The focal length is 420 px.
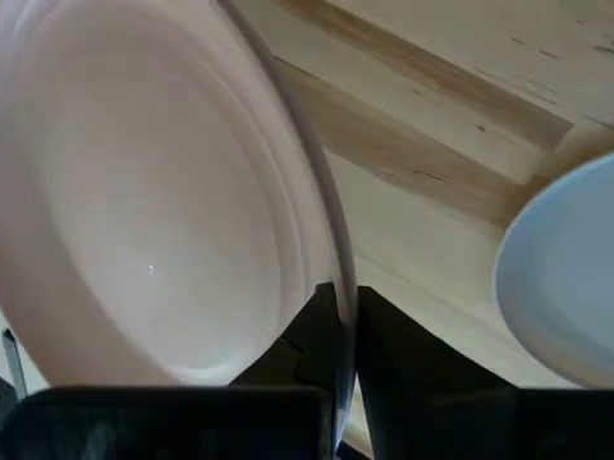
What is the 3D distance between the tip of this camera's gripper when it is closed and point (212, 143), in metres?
0.064

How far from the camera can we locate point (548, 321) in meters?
0.284

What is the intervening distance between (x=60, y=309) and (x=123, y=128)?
10.1 cm

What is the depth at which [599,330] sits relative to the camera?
274 mm

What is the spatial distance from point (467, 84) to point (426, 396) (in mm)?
227

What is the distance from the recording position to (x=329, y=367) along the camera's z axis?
0.210 feet

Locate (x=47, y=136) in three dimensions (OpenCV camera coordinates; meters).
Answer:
(-0.106, -0.039, 0.171)

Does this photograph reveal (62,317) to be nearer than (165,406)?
No

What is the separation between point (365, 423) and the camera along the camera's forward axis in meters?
0.444

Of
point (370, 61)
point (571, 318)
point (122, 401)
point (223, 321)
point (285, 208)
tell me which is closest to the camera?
point (122, 401)

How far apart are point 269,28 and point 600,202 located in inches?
9.12

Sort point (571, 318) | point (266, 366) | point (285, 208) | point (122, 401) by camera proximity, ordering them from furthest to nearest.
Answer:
point (571, 318), point (285, 208), point (266, 366), point (122, 401)

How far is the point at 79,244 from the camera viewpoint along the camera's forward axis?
0.188m

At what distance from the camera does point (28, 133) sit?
173 mm

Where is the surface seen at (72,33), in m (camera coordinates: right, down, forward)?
(-0.079, -0.066, 0.140)

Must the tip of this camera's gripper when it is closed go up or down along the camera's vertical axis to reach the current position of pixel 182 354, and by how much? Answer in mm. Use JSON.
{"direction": "down", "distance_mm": 33}

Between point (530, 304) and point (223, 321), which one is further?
point (530, 304)

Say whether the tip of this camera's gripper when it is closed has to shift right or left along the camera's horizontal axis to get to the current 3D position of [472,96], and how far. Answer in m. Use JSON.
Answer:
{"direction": "right", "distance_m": 0.086}

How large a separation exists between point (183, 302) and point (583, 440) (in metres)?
0.151

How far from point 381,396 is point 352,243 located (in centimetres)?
25.9

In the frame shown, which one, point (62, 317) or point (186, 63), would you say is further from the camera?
point (62, 317)

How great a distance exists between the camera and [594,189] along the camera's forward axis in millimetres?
233

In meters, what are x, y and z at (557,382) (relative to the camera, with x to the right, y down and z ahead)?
(0.194, 0.118, 0.314)

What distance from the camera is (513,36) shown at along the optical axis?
0.219m

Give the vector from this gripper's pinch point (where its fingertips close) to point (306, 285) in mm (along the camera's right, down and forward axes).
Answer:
(-12, -4, 10)

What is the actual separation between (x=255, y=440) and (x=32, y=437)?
0.019 metres

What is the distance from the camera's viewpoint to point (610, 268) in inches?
9.92
